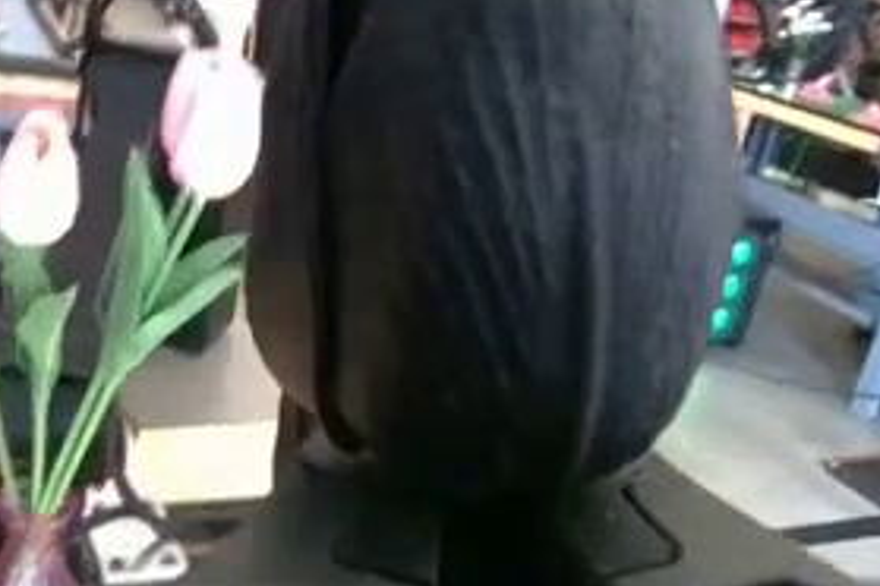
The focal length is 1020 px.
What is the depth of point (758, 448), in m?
2.81
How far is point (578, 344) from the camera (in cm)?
7.7
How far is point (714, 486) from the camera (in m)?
2.58
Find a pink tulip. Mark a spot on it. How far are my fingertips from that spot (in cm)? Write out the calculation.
Where the fingertips would meet: pixel (424, 387), depth ≈ 10.9 cm
Pink tulip: pixel (36, 178), depth ≈ 33.8 cm
Ahead = object depth − fingertip depth = 33.8 − 10.9 = 22.9 cm
Right of the fingertips ≈ -10.6 cm
Down from the fingertips ≈ -3.0 cm
Total distance = √(ahead² + right² + down²) = √(22.9² + (-10.6)² + (-3.0)²) = 25.4 cm
